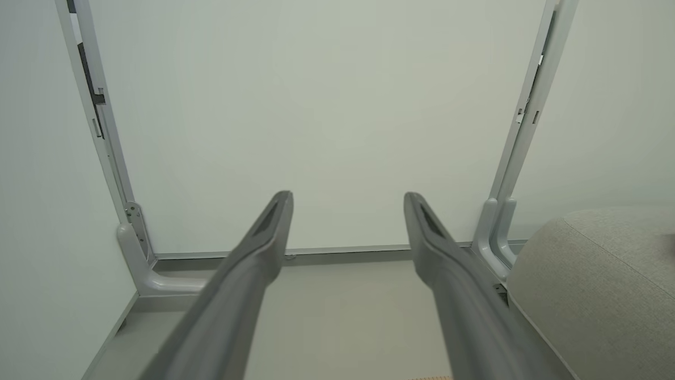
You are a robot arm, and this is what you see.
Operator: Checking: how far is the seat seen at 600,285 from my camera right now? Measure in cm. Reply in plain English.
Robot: The depth is 44.1 cm.
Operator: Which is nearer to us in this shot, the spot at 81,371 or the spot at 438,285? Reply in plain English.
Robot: The spot at 438,285 is nearer.
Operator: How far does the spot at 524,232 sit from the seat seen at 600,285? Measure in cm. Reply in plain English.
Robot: 49.7 cm
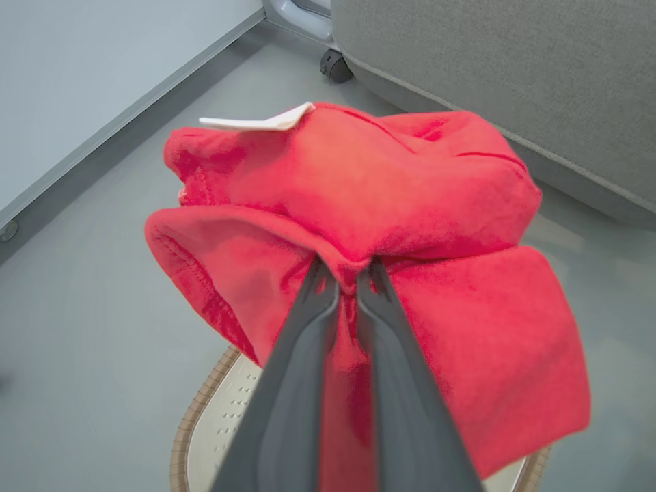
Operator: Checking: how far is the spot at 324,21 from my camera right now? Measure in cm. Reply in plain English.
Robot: The depth is 59.8 cm.
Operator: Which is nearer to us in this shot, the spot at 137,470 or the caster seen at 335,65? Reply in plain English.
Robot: The spot at 137,470 is nearer.
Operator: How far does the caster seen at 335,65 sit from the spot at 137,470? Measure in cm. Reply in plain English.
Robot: 66.8 cm
